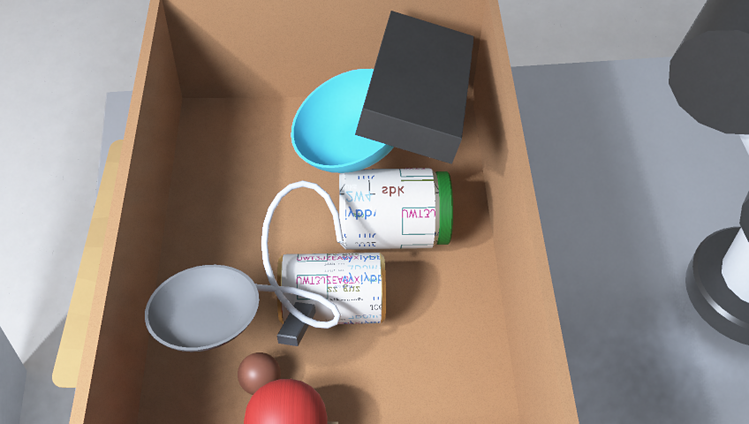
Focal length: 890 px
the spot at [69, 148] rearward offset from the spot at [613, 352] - 113 cm
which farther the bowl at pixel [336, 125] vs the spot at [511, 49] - The spot at [511, 49]
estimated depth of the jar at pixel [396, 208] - 94 cm
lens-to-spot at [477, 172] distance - 108 cm
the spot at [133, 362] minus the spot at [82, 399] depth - 16 cm
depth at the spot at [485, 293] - 97 cm
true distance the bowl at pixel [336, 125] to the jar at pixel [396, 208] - 14 cm
